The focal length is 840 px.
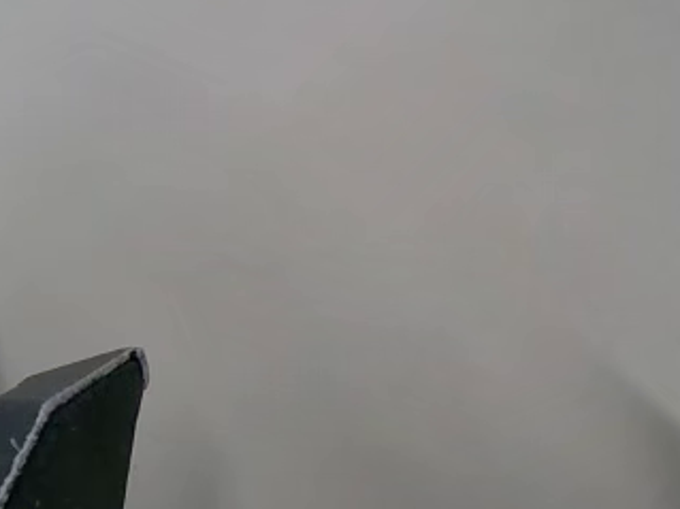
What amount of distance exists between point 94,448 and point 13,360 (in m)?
0.105

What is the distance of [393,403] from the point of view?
0.140 metres

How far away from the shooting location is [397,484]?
130 mm

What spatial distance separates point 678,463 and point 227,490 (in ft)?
0.228

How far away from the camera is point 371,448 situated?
0.135m

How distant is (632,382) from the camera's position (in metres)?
0.133

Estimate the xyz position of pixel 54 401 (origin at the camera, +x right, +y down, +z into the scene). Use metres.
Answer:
(-0.026, 0.013, 0.076)

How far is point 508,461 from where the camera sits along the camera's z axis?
0.129m

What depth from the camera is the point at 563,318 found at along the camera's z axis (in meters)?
0.145

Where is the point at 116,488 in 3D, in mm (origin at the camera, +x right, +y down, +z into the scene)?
(-24, 25, 90)

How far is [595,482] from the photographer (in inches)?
4.83

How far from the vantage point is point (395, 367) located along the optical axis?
0.479ft

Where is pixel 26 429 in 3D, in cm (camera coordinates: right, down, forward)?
(-2.7, 1.5, 7.1)

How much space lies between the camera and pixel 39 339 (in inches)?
7.07
